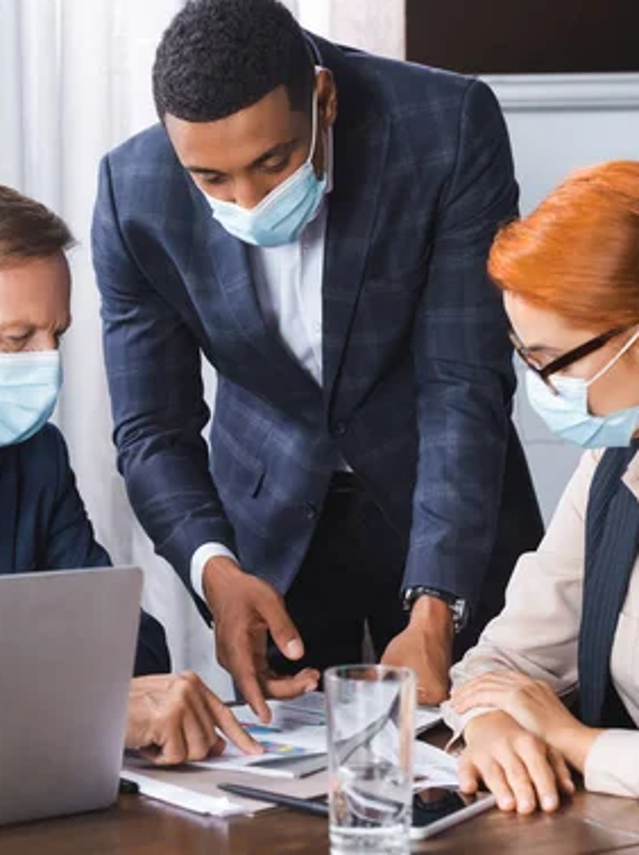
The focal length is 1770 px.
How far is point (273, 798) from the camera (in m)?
1.518
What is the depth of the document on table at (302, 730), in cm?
175.5
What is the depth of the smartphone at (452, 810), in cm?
150.6
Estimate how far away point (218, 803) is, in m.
1.579
